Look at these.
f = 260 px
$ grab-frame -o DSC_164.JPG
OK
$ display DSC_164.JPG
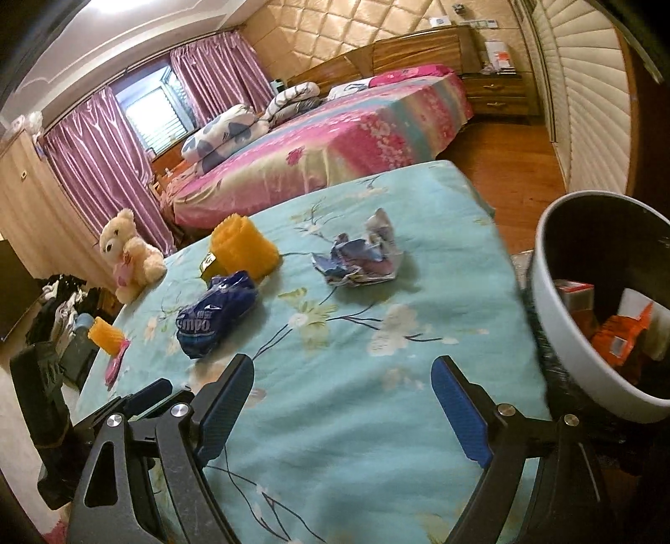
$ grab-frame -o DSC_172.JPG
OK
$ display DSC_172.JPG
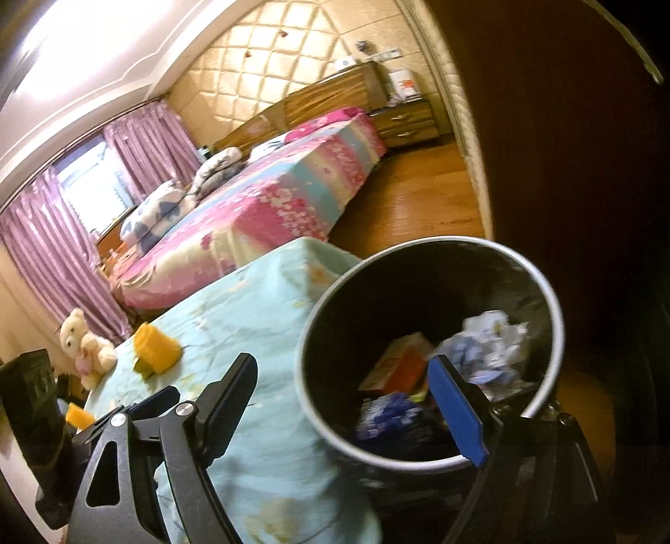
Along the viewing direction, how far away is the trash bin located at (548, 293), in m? About 0.136 m.
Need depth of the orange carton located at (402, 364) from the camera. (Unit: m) About 0.237 m.
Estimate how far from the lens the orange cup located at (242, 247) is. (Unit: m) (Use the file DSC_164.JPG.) About 0.256 m.
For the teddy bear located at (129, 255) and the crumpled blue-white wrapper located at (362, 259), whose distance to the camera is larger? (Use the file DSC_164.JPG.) The teddy bear.
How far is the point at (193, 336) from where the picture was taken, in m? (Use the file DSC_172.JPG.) About 0.348 m.
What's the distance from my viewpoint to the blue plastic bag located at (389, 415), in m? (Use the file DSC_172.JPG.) About 0.167 m.
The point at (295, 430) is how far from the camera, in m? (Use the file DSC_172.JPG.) About 0.181 m.
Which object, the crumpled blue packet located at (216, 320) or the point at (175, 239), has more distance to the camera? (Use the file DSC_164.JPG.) The point at (175, 239).
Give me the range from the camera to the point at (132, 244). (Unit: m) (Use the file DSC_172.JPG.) About 1.392 m.
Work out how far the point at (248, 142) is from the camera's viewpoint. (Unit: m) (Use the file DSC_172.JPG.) About 2.351 m.
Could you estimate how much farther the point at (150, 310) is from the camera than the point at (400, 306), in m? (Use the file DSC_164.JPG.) About 0.200 m.
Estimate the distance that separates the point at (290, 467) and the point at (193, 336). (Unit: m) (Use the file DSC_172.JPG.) About 0.274 m.
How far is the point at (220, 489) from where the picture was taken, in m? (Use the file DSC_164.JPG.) About 0.131 m.
